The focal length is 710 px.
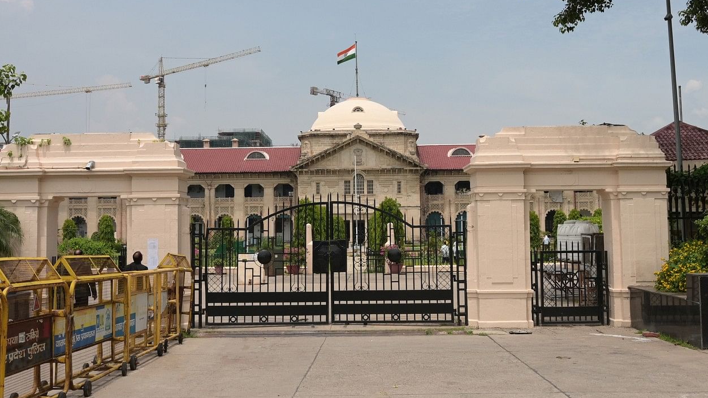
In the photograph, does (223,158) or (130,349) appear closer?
(130,349)

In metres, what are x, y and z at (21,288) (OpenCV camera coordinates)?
(-3.51, 0.94, 7.37)

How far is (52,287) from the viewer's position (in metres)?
8.31

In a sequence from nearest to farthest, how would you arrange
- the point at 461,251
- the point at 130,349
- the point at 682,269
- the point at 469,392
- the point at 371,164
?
the point at 469,392
the point at 130,349
the point at 682,269
the point at 461,251
the point at 371,164

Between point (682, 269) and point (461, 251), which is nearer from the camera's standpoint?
point (682, 269)

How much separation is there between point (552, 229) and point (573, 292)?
51.1 m

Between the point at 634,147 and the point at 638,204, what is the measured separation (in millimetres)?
1199

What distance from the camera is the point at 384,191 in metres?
69.8

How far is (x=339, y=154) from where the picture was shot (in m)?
69.4

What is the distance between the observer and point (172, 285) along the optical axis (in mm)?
13328

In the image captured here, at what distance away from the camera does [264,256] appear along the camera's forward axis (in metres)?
15.2

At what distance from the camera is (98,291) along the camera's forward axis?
31.9 ft

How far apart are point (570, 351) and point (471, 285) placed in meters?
3.78

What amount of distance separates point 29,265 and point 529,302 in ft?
32.6

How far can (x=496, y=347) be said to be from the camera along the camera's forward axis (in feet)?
39.9

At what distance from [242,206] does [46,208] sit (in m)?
55.9

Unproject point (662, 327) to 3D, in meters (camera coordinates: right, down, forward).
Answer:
(5.65, 2.36, 13.29)

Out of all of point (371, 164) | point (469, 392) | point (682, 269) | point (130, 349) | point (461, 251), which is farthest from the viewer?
point (371, 164)

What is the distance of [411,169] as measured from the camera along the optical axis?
69.7 metres

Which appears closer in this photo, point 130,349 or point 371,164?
point 130,349

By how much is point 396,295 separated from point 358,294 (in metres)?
0.80

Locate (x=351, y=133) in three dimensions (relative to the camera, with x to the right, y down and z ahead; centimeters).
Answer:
(-29, -657, 7127)

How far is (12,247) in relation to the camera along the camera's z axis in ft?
50.3
